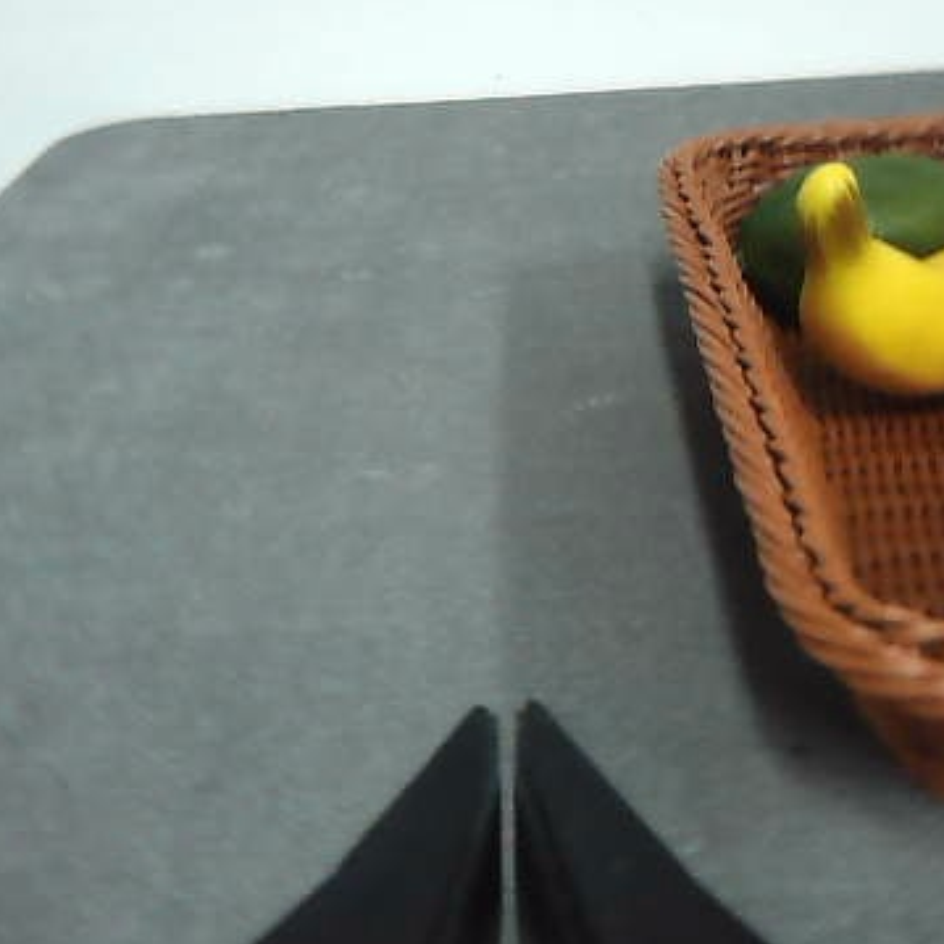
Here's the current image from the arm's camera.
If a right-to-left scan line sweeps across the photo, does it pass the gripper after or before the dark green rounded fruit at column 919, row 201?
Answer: after
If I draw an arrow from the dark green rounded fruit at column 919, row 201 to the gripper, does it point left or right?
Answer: left
